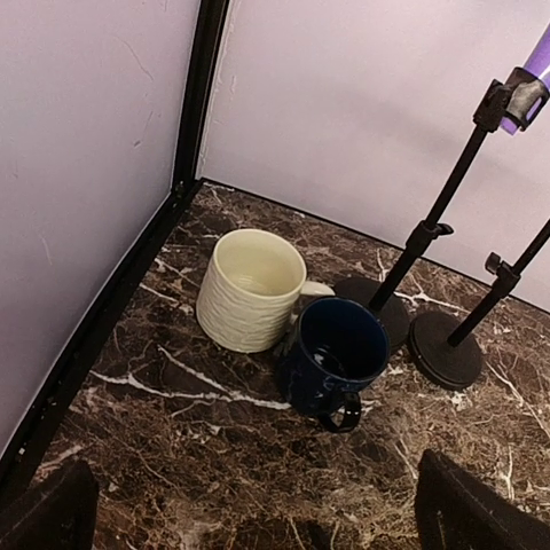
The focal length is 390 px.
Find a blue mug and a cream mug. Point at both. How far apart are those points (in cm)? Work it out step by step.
Blue mug: at (334, 352), depth ~ 39.1 cm
Cream mug: at (229, 314), depth ~ 35.8 cm
Difference in the image plane ~ 11.3 cm
Depth difference = 39.1 - 35.8 = 3.3 cm
Total distance = sqrt(difference in the image plane**2 + depth difference**2) = sqrt(11.3**2 + 3.3**2) = 11.8 cm
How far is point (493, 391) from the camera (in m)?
0.43
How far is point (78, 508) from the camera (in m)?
0.08
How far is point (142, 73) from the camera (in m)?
0.35
